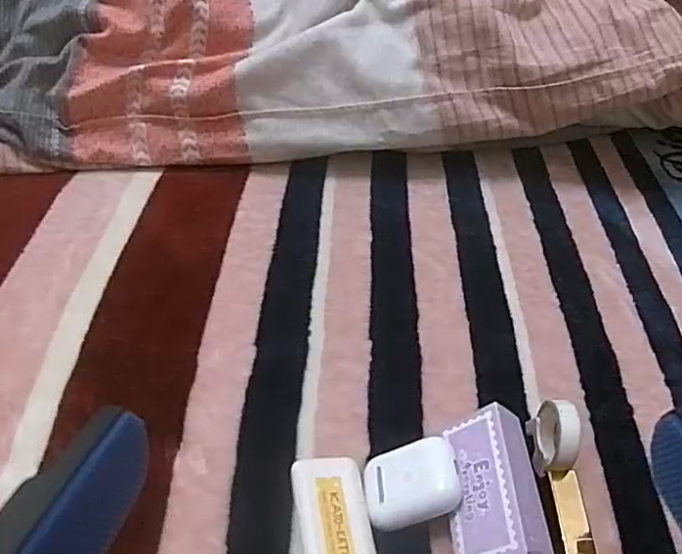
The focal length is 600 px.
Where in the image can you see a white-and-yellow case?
(335, 533)

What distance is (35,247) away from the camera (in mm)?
398

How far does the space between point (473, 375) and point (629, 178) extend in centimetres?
32.9

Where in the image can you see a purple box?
[492, 506]

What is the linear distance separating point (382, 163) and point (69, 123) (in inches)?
10.96

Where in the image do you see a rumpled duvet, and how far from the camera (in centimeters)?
(353,34), 47.7 centimeters

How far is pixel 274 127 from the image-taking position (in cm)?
48.1

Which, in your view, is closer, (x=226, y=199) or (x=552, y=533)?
(x=552, y=533)

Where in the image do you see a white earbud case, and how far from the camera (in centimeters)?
[408, 486], 28.5 centimeters

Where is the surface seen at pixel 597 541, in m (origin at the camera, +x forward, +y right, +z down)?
(0.280, 0.134, 0.146)

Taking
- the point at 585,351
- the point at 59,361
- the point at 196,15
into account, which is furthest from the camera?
the point at 196,15

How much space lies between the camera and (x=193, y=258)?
0.412m

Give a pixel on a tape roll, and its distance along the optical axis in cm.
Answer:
(556,430), 29.8 cm

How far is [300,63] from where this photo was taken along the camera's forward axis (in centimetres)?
47.1

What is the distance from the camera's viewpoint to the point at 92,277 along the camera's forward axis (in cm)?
38.5

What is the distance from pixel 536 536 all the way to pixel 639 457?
0.363 feet

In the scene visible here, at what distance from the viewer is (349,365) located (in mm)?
358

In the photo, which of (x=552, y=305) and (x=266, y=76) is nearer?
(x=552, y=305)

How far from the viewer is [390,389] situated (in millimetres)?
350

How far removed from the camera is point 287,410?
0.331 m

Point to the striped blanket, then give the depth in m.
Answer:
[109, 357], 0.340 m

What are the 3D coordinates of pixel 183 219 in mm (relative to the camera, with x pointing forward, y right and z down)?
(442, -120, -42)

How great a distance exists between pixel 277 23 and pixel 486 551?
1.396 feet
